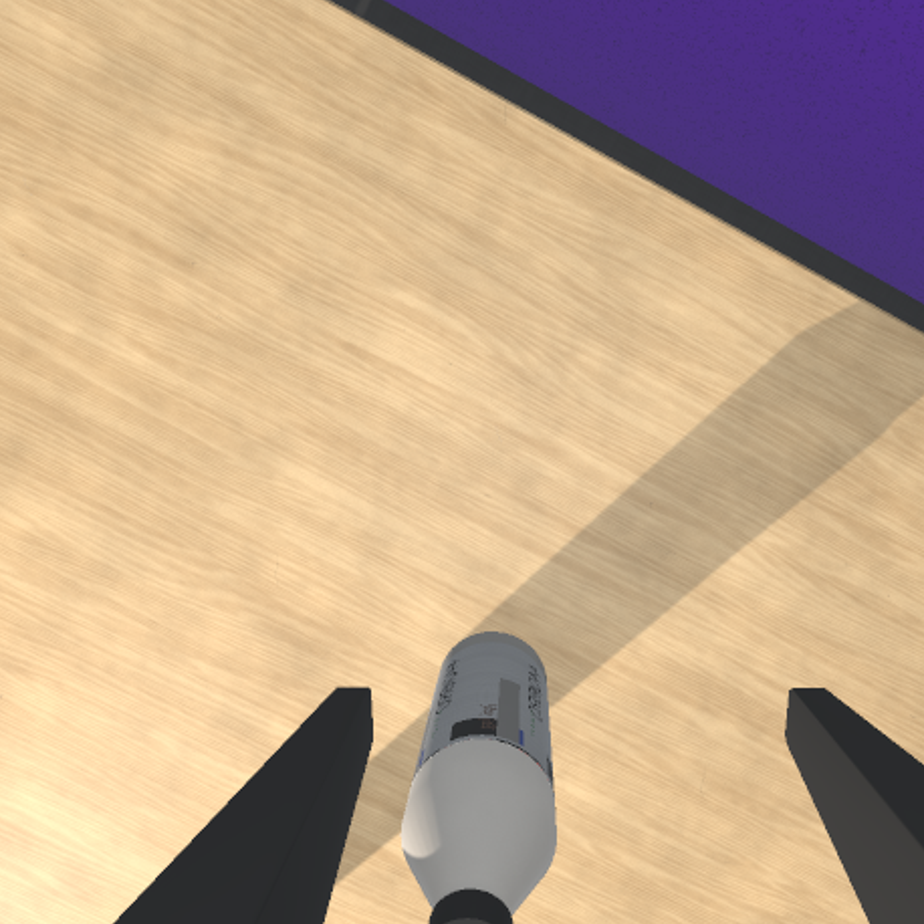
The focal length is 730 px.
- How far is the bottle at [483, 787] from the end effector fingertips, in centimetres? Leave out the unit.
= 17.4
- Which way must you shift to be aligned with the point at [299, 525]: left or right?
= left
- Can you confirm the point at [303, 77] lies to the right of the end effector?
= no
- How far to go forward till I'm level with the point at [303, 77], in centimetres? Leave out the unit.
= 29.5
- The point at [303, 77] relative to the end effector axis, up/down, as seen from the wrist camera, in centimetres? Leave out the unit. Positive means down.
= -18.1
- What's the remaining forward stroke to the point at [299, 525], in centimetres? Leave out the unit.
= 27.5
